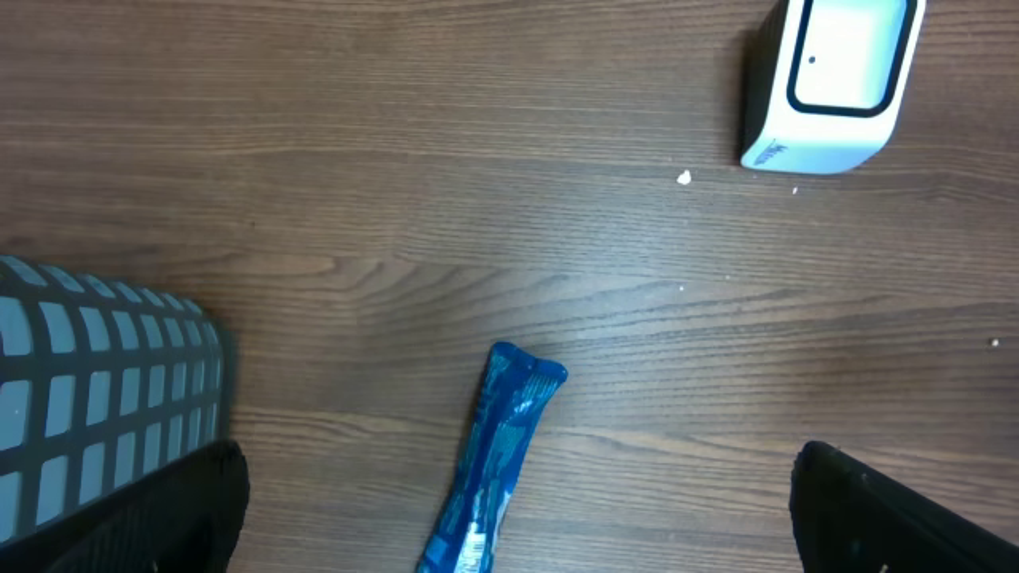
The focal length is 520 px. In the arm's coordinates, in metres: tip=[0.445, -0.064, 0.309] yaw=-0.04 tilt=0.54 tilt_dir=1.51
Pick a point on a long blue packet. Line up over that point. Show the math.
Long blue packet: at (526, 379)
Where the gripper would land: (505, 368)
Error right in the image ≈ 0.015 m
Error up in the image ≈ -0.006 m
Image right, in the arm's axes = (cos(yaw), sin(yaw)) = (cos(-0.04), sin(-0.04)) = (0.999, -0.040)
Image up, in the arm's axes = (-sin(yaw), cos(yaw)) = (0.040, 0.999)
Move = error right · image right + error up · image up = 0.015 · (0.999, -0.040) + (-0.006) · (0.040, 0.999) = (0.015, -0.007) m
Goal = tip + move = (0.445, -0.064) + (0.015, -0.007) = (0.460, -0.071) m
Distance to move = √(0.015² + (-0.007)²) = 0.017 m
Already lined up (within 0.02 m)? 0.017 < 0.02, so yes
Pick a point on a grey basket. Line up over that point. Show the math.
Grey basket: at (115, 389)
Where the gripper would land: (505, 368)
Error right in the image ≈ -0.195 m
Error up in the image ≈ -0.003 m
Image right, in the arm's axes = (cos(yaw), sin(yaw)) = (cos(-0.04), sin(-0.04)) = (0.999, -0.040)
Image up, in the arm's axes = (-sin(yaw), cos(yaw)) = (0.040, 0.999)
Move = error right · image right + error up · image up = -0.195 · (0.999, -0.040) + (-0.003) · (0.040, 0.999) = (-0.195, 0.005) m
Goal = tip + move = (0.445, -0.064) + (-0.195, 0.005) = (0.250, -0.059) m
Distance to move = √((-0.195)² + 0.005²) = 0.195 m
Already lined up (within 0.02 m)? 0.195 ≥ 0.02, so no
